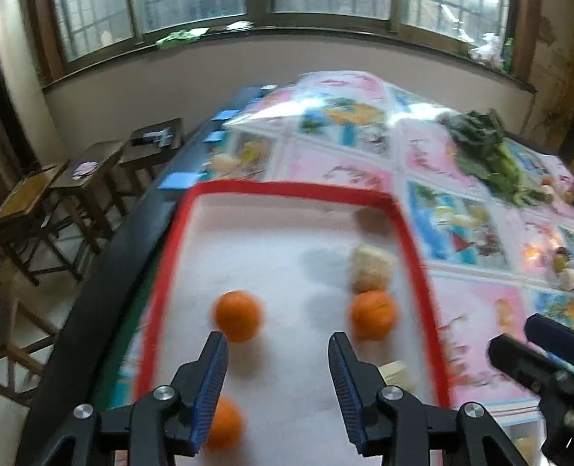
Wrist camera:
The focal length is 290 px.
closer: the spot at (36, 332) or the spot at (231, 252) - the spot at (231, 252)
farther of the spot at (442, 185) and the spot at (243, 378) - the spot at (442, 185)
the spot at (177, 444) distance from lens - 0.056 metres
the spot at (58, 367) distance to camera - 0.163 metres
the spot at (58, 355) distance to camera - 0.171 metres
